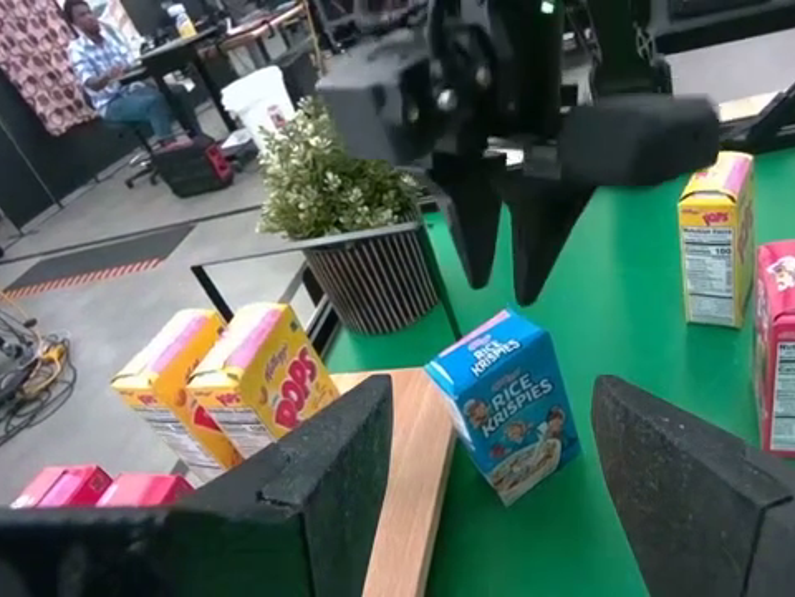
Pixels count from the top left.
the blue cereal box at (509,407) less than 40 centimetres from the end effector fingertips yes
